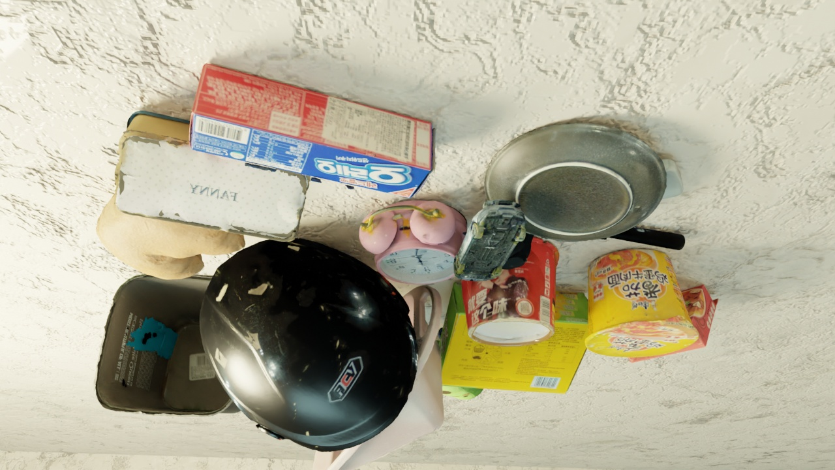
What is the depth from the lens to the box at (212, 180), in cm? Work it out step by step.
Opposite edges: (118, 159), (306, 193)
Real span across the line of sight ≈ 17.9 cm
Span in the image = √((306 - 118)² + (193 - 159)²) = 191 px
Focal length ≈ 600 px
Depth = focal length · real span / span in the image = 600 · 17.9 / 191 = 56.2 cm
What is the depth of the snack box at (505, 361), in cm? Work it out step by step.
Opposite edges: (440, 336), (585, 335)
Real span across the line of sight ≈ 21.9 cm
Span in the image = √((585 - 440)² + (336 - 335)²) = 145 px
Depth = focal length · real span / span in the image = 600 · 21.9 / 145 = 90.6 cm
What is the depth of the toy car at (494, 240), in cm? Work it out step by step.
Opposite edges: (516, 203), (462, 280)
Real span across the line of sight ≈ 10.1 cm
Span in the image = √((516 - 462)² + (280 - 203)²) = 94 px
Depth = focal length · real span / span in the image = 600 · 10.1 / 94 = 64.5 cm
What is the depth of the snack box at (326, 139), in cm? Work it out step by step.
Opposite edges: (192, 106), (433, 165)
Real span across the line of sight ≈ 21.9 cm
Span in the image = √((433 - 192)² + (165 - 106)²) = 248 px
Depth = focal length · real span / span in the image = 600 · 21.9 / 248 = 53.0 cm
